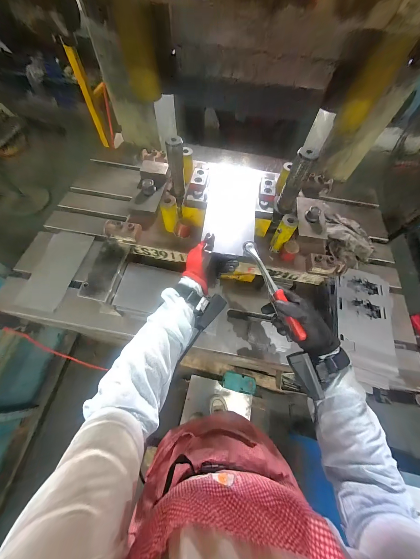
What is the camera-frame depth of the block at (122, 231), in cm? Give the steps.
Edge pixels: (103, 228), (140, 235)
Physical size across the line of sight ≈ 10.0 cm
Apparent size = √((140 - 103)² + (235 - 228)²) = 38 px
Focal length ≈ 200 px
Depth = focal length × physical size / apparent size = 200 × 10.0 / 38 = 52.6 cm
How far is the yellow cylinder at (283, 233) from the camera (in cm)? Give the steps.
Edge pixels: (293, 214), (273, 252)
Physical size across the line of sight ≈ 10.9 cm
Apparent size = √((293 - 273)² + (252 - 214)²) = 43 px
Depth = focal length × physical size / apparent size = 200 × 10.9 / 43 = 50.7 cm
